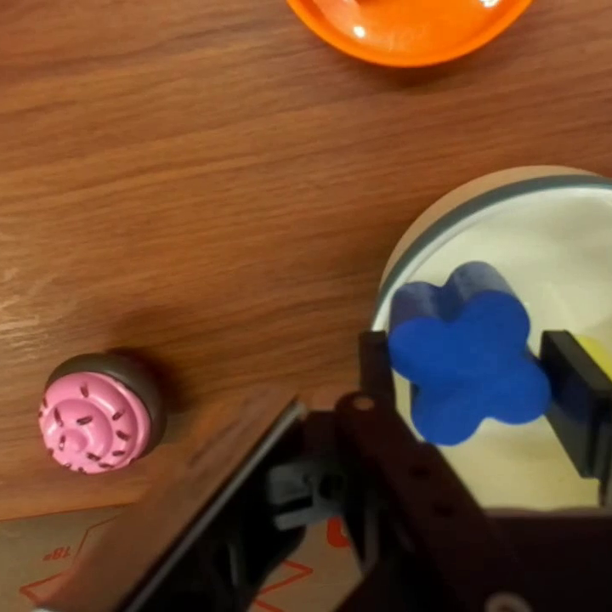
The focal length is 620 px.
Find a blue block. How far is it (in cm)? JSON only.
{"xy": [461, 325], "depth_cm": 15.4}
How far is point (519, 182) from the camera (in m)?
0.19
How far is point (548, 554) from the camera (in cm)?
8.8
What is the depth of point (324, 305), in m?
0.26
